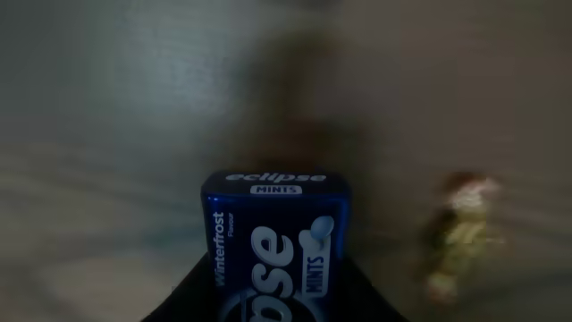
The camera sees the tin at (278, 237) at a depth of 0.07 meters.
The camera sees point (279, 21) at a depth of 0.10 meters.
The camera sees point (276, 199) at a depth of 0.07 meters.
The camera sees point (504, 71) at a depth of 0.11 meters.
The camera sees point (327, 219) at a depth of 0.07 meters.
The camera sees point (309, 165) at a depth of 0.12 meters.
